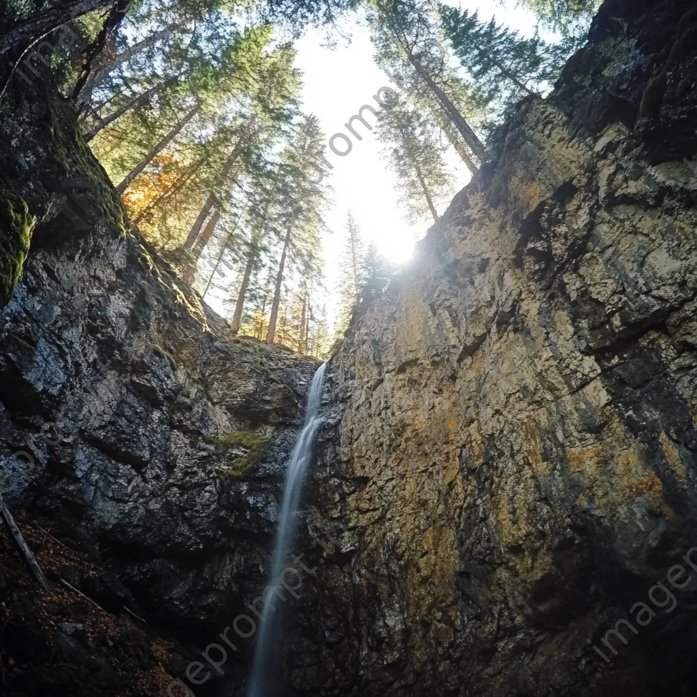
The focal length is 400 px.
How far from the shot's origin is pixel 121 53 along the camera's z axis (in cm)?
1565

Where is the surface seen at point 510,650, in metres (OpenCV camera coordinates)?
(2.81, 5.22, 6.87)

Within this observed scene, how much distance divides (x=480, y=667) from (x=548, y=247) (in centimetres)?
823

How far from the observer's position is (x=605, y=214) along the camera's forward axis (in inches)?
301

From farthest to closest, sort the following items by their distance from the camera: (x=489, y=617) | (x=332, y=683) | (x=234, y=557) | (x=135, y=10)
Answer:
(x=135, y=10) > (x=234, y=557) > (x=332, y=683) > (x=489, y=617)

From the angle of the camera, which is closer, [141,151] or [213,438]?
[213,438]

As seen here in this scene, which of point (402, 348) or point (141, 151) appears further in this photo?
point (141, 151)

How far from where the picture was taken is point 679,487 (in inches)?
223

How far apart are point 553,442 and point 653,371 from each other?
1993 millimetres

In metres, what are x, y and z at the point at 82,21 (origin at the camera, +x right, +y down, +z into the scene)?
(-9.13, -11.23, 13.63)

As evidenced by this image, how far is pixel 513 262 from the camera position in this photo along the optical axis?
9375mm

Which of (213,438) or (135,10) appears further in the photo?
(135,10)

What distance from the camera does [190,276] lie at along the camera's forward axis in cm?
1628

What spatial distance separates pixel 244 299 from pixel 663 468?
1751cm

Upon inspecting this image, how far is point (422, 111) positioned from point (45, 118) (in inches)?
645

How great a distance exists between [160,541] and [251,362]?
6712 millimetres

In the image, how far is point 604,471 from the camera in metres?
6.52

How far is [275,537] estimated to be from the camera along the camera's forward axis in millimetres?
10750

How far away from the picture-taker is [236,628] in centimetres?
990

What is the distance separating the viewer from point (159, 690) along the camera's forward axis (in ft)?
23.5

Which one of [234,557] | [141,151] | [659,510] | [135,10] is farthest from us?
[141,151]

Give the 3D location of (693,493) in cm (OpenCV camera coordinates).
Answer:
(479, 201, 550)

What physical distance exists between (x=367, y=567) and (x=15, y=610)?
660cm
